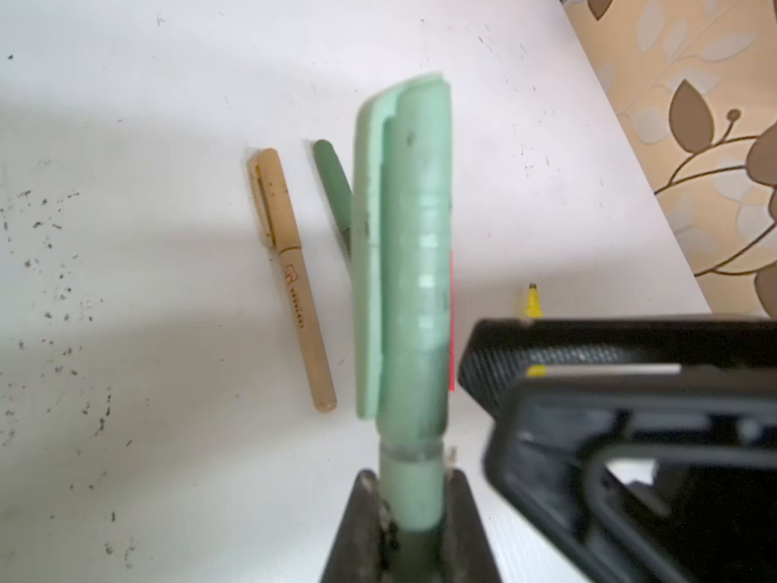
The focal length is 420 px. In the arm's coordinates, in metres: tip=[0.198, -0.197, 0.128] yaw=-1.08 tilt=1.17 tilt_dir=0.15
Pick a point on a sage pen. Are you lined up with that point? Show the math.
Sage pen: pixel (410, 461)
Going straight down, the gripper lands at: (239, 519)
Gap right in the picture ≈ -0.011 m (as if seen from straight overhead; perspective puts the point's pixel right of the landing spot)
Gap up in the picture ≈ 0.003 m
Picture right, in the arm's axes = (cos(yaw), sin(yaw)) = (cos(-1.08), sin(-1.08)) = (0.471, -0.882)
Picture up, in the arm's axes = (-sin(yaw), cos(yaw)) = (0.882, 0.471)
Move = gap right * picture right + gap up * picture up = -0.011 * (0.471, -0.882) + 0.003 * (0.882, 0.471) = (-0.003, 0.011) m
Goal = tip + move = (0.198, -0.197) + (-0.003, 0.011) = (0.195, -0.186) m
Distance to move = sqrt((-0.003)^2 + 0.011^2) = 0.011 m
Lined up (within 0.02 m)? 0.011 < 0.02, so yes
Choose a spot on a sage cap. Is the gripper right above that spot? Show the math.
Sage cap: pixel (407, 243)
Going straight down, the gripper lands at: (239, 519)
Gap right in the picture ≈ -0.027 m (as if seen from straight overhead; perspective puts the point's pixel right of the landing spot)
Gap up in the picture ≈ 0.035 m
Picture right, in the arm's axes = (cos(yaw), sin(yaw)) = (cos(-1.08), sin(-1.08)) = (0.471, -0.882)
Picture up, in the arm's axes = (-sin(yaw), cos(yaw)) = (0.882, 0.471)
Move = gap right * picture right + gap up * picture up = -0.027 * (0.471, -0.882) + 0.035 * (0.882, 0.471) = (0.018, 0.040) m
Goal = tip + move = (0.198, -0.197) + (0.018, 0.040) = (0.216, -0.157) m
Distance to move = sqrt(0.018^2 + 0.040^2) = 0.044 m
Lined up (within 0.02 m)? 0.044 >= 0.02, so no
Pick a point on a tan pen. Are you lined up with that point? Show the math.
Tan pen: pixel (294, 282)
Going straight down, the gripper lands at: (239, 519)
Gap right in the picture ≈ 0.002 m
Gap up in the picture ≈ 0.097 m
Picture right, in the arm's axes = (cos(yaw), sin(yaw)) = (cos(-1.08), sin(-1.08)) = (0.471, -0.882)
Picture up, in the arm's axes = (-sin(yaw), cos(yaw)) = (0.882, 0.471)
Move = gap right * picture right + gap up * picture up = 0.002 * (0.471, -0.882) + 0.097 * (0.882, 0.471) = (0.086, 0.044) m
Goal = tip + move = (0.198, -0.197) + (0.086, 0.044) = (0.284, -0.153) m
Distance to move = sqrt(0.086^2 + 0.044^2) = 0.097 m
Lined up (within 0.02 m)? 0.097 >= 0.02, so no
